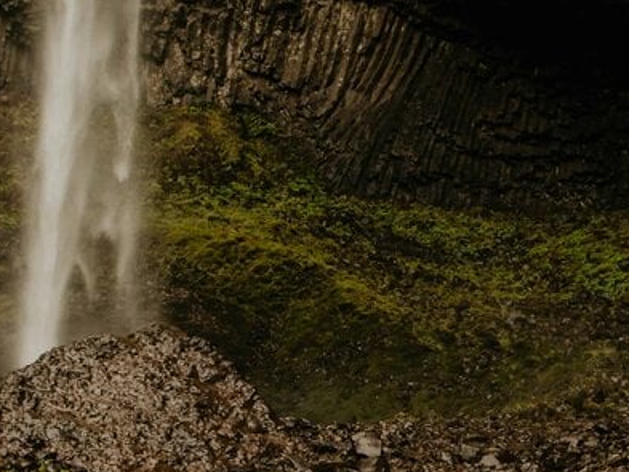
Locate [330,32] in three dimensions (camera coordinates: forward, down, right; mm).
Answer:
(18333, -4193, 437)

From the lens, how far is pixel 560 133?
693 inches

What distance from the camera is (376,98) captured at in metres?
18.0

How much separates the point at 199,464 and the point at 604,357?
543 cm

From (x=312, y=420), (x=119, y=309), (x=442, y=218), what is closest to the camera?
(x=312, y=420)

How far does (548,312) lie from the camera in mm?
12150

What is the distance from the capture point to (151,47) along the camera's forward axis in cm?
1870

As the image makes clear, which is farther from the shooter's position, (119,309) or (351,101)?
(351,101)

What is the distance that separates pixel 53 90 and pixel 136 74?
1.66 m

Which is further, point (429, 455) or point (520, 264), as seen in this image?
point (520, 264)

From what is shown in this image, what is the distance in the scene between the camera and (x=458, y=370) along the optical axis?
10.1 metres

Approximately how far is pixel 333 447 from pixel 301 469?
2.07 ft

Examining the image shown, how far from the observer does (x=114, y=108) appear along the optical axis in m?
18.3

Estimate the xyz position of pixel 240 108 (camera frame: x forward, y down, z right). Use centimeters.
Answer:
(1860, -263, -145)

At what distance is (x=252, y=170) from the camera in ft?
56.4

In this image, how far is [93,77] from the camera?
1855 centimetres

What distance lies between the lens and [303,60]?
1853 cm

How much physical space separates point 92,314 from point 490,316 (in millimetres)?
5801

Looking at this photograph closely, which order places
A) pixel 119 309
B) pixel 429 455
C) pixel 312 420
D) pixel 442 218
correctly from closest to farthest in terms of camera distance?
pixel 429 455, pixel 312 420, pixel 119 309, pixel 442 218

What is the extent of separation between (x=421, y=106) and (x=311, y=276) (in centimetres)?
687

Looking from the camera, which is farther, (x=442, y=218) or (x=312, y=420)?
(x=442, y=218)

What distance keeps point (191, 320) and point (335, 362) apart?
88.2 inches

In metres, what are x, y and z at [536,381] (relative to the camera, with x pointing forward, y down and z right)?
(9.70, 1.76, 2.70)
